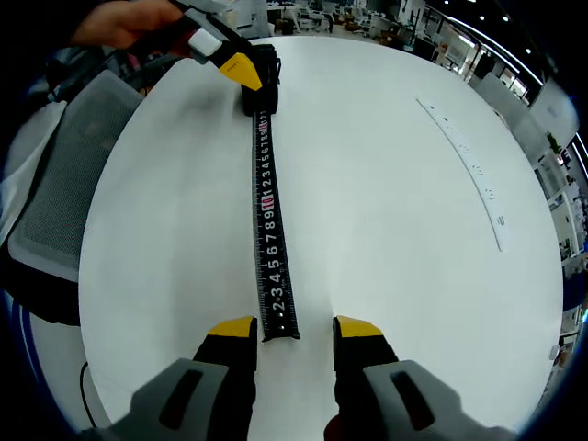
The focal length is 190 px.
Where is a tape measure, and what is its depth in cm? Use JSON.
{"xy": [274, 287], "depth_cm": 13.0}
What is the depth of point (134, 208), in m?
0.17
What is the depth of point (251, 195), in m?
0.17
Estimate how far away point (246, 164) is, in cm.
18.5
